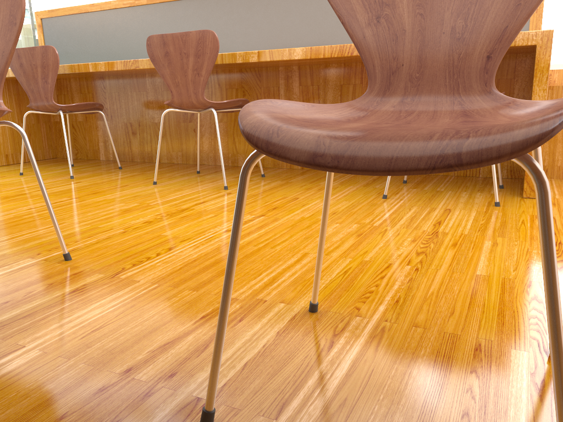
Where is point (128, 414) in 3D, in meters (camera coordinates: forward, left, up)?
(0.65, 0.20, -0.27)

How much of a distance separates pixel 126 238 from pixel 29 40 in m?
6.90

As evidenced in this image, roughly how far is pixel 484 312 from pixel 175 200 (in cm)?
136

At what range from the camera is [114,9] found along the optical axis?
123 inches

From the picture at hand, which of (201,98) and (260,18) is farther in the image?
(260,18)

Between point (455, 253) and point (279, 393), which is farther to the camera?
point (455, 253)

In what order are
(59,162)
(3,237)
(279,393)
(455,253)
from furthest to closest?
(59,162) > (3,237) > (455,253) > (279,393)

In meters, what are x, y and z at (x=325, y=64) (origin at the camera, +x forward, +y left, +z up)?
(2.50, -0.23, 0.76)

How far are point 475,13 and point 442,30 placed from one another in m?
0.05

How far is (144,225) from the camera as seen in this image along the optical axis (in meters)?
1.61

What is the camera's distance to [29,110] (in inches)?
132

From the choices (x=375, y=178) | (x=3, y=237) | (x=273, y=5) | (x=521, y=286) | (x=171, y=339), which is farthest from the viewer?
(x=273, y=5)

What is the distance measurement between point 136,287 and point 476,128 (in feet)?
2.72

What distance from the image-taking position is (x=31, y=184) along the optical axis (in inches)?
97.3

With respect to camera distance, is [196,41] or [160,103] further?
[160,103]

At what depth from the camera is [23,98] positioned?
3.32 meters

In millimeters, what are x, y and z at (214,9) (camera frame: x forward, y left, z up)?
(2813, 389, 1162)

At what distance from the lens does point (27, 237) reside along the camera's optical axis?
151cm

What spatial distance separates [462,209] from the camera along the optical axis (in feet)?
5.61

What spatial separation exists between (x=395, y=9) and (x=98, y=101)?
296 centimetres

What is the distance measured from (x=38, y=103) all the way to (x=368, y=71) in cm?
242

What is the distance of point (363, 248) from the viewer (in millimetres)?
1308

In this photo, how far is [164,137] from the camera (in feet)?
10.2
